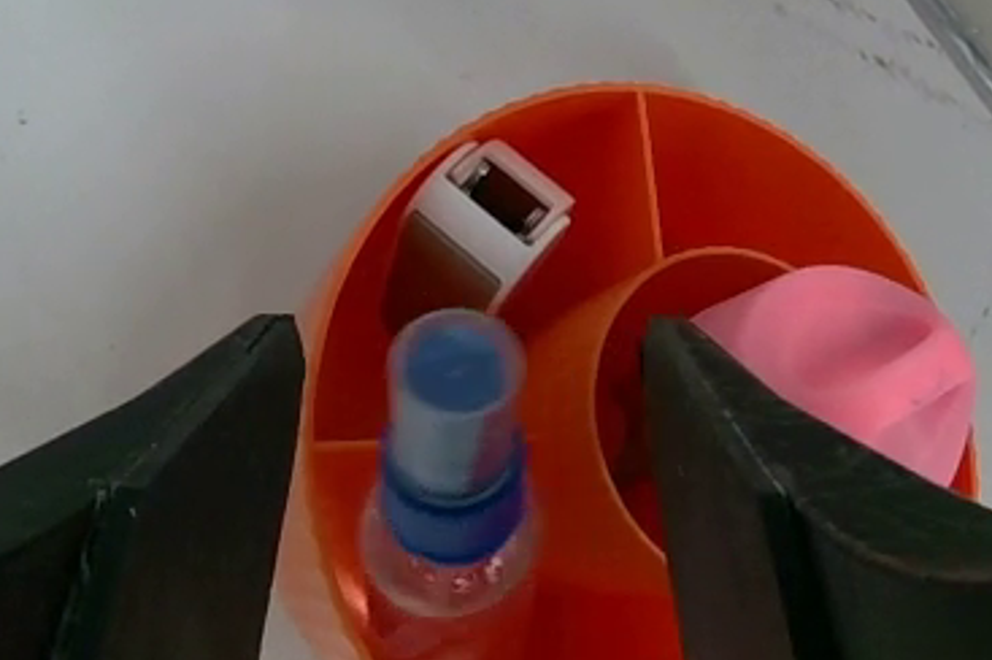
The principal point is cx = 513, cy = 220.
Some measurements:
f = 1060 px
Estimate the position of the bottle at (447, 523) with respect to the gripper's fingertips: three numbers x, y, z in centimeters, camera axes x forward, y left, z up.
(0.6, 0.4, -2.8)
Starting at the gripper's fingertips, how far do you go along each camera axis (x forward, y left, z up) to get to the orange divided cup? Answer in centimeters as x, y, z.
(11.5, -5.3, 2.2)
